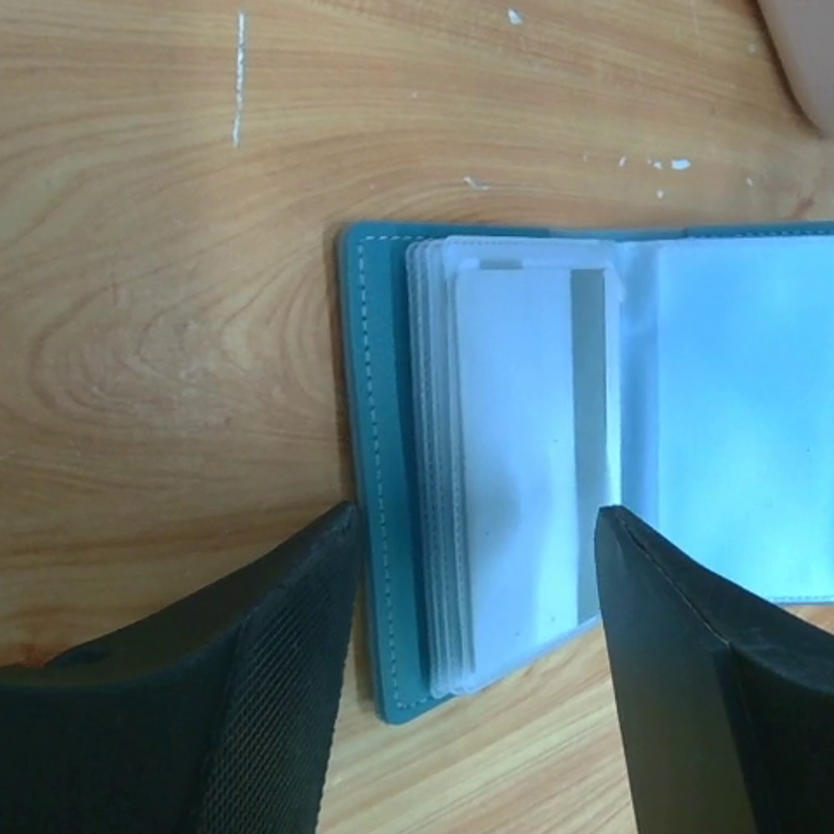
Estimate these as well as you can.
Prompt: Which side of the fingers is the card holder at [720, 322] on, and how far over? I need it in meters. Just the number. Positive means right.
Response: 0.061

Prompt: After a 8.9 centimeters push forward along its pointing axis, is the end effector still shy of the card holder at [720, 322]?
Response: No

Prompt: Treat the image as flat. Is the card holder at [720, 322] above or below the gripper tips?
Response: Above

